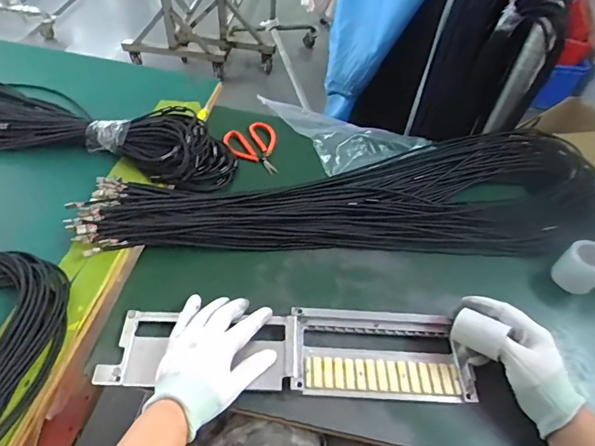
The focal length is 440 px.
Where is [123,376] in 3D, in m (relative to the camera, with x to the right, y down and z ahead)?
(-0.188, 0.166, 0.463)

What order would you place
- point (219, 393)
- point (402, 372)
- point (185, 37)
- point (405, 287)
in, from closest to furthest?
1. point (219, 393)
2. point (402, 372)
3. point (405, 287)
4. point (185, 37)

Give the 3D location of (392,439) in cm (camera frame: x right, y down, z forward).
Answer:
(9.9, 22.6, 46.3)

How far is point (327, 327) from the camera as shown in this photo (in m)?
0.522

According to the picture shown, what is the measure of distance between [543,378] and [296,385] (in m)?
0.248

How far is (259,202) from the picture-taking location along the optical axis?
0.616 metres

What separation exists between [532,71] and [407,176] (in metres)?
0.239

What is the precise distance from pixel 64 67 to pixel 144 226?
1.394 ft

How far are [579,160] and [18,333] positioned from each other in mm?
773

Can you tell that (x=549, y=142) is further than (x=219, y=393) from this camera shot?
Yes

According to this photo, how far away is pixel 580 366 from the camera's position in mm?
534

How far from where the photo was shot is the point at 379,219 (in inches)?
24.54

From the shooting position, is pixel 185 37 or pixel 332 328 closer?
pixel 332 328

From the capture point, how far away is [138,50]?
2071 mm

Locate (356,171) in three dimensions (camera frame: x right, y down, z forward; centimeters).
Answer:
(9.1, -8.0, 68.6)

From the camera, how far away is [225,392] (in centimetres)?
43.7

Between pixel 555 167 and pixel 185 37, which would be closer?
pixel 555 167

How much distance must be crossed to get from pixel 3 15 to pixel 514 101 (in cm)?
250.7

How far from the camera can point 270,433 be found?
0.463 metres

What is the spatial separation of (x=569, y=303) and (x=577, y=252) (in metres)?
0.077

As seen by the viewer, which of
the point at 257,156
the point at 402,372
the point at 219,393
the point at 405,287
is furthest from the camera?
the point at 257,156

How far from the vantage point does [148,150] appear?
632 millimetres

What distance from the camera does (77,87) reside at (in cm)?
78.5
